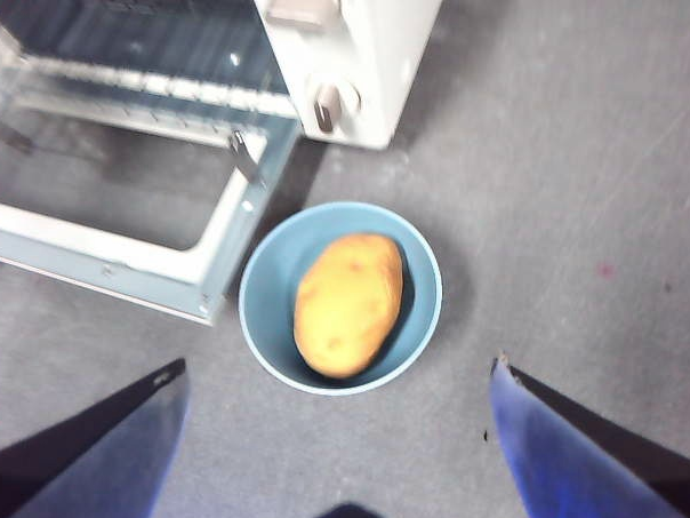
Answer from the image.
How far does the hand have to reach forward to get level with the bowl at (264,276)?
approximately 7.6 inches
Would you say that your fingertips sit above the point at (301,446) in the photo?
yes
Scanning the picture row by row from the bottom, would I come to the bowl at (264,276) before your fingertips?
no
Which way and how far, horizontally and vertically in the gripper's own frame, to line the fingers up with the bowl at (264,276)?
1.9 inches to the left / 1.9 inches down
